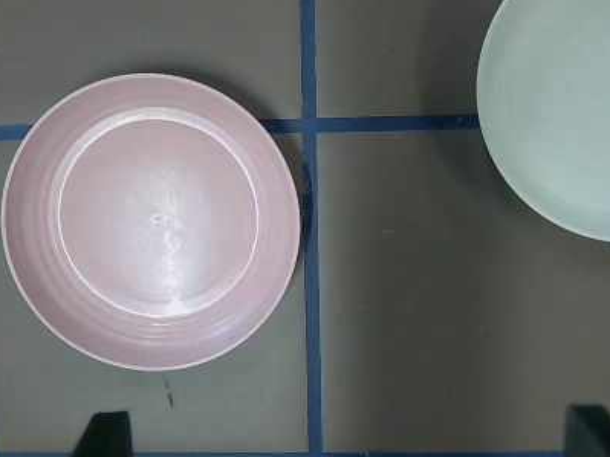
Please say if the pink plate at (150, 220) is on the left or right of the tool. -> My answer: left.
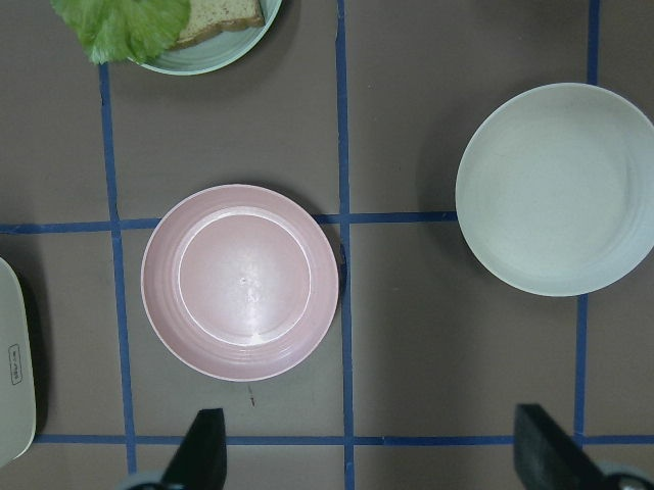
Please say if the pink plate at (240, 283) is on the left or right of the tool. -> My answer: left.
